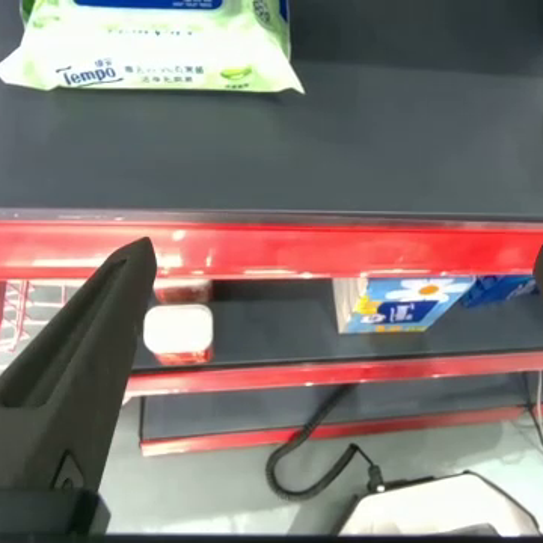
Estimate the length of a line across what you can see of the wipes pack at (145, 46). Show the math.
Actual size: about 17.4 cm
Endpoints: (20, 46), (288, 46)
Size in pixels = 288 - 20 = 268 px
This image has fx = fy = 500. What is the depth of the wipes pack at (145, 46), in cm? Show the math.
Distance = focal length * actual size / size in pixels = 500 * 17.4 / 268 = 32.5 cm
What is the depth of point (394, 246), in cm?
35.0
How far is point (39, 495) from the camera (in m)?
0.064
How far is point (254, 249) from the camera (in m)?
0.333
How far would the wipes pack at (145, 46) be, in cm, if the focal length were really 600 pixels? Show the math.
Distance = focal length * actual size / size in pixels = 600 * 17.4 / 268 = 39.0 cm
